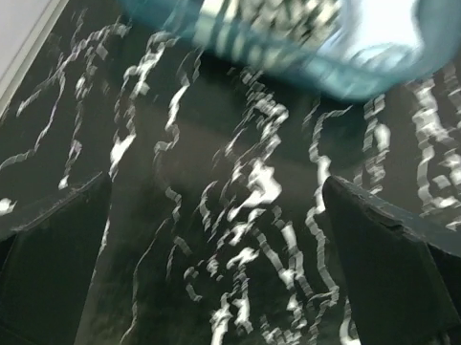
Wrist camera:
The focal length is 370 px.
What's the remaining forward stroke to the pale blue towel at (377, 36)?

19.2 cm

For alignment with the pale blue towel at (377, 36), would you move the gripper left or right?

Right

